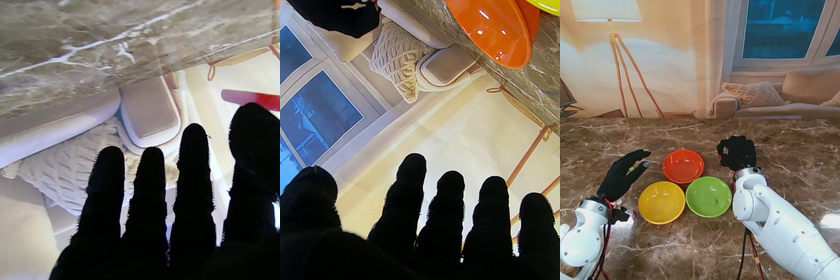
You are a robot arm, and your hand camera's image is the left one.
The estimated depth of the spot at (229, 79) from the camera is 40.4 cm.
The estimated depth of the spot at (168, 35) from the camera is 26.2 cm.
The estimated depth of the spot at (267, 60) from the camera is 40.5 cm.
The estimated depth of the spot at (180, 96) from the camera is 40.0 cm.
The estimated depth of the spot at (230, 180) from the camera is 35.9 cm.
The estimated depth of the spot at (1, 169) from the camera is 42.7 cm.
